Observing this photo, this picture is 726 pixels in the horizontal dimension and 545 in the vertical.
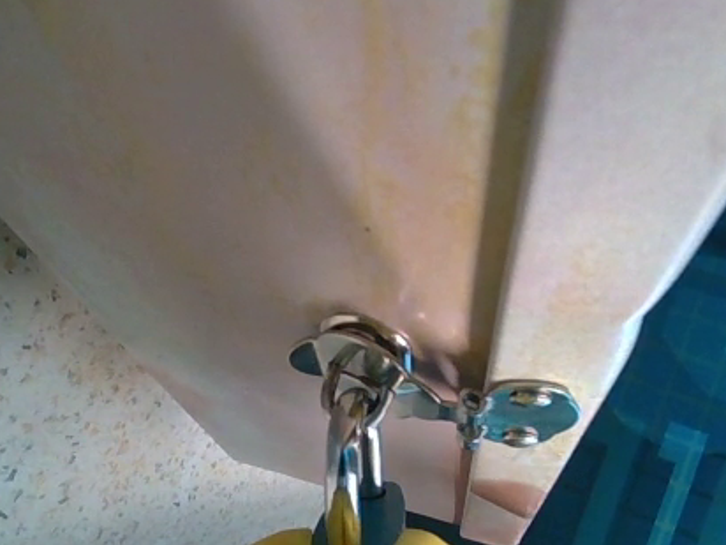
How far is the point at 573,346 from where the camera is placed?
0.070 m

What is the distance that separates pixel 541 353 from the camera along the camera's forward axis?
0.073 meters

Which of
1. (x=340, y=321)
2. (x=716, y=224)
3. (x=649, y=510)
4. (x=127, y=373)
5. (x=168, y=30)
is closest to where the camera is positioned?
(x=168, y=30)

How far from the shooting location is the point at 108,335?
0.553 feet

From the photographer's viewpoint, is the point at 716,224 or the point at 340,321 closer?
the point at 340,321

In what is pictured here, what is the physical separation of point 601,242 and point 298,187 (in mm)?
28

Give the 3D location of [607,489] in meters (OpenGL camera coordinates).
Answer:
(0.221, -0.197, -0.615)

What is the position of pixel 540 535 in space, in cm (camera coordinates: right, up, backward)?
(16.2, -24.1, -61.7)

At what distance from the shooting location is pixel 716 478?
1.963ft

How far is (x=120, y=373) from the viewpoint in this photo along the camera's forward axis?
0.582 ft

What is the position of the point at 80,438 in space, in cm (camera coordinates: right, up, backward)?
(-7.2, -4.2, -16.8)

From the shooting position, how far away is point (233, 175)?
6.9 centimetres

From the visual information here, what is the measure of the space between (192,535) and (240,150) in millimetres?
222

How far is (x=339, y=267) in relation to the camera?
7.5 centimetres

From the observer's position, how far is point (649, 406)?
2.054ft

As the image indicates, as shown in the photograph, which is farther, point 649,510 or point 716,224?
point 716,224

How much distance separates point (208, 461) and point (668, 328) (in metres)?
0.521

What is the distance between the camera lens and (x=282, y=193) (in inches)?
2.66

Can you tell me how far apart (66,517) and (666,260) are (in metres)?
0.169

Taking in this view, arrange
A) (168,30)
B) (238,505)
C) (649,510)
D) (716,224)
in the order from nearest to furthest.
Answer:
(168,30) → (238,505) → (649,510) → (716,224)

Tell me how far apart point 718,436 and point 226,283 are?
0.632m
